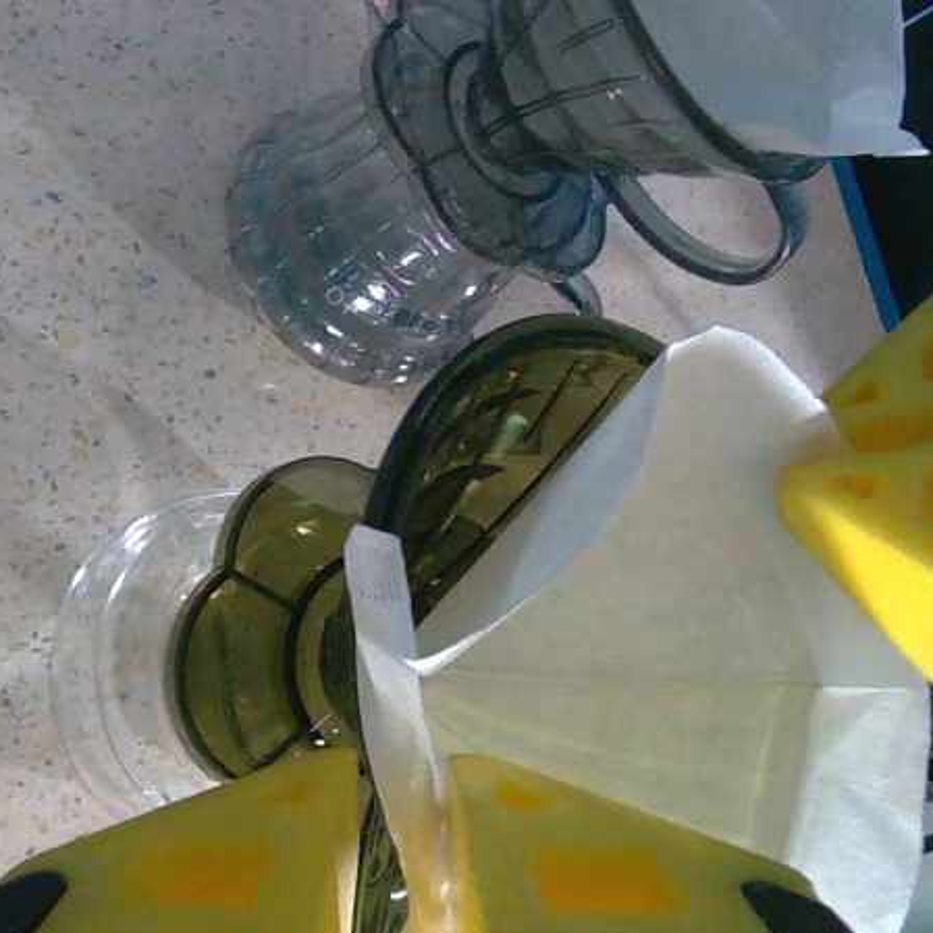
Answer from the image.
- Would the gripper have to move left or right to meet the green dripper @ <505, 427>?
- I'm going with right.
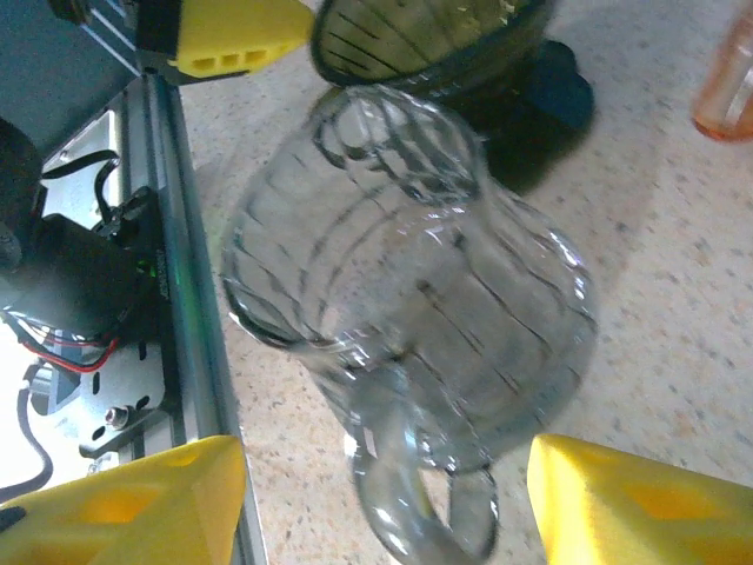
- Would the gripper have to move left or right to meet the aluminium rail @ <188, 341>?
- I'm going with left.
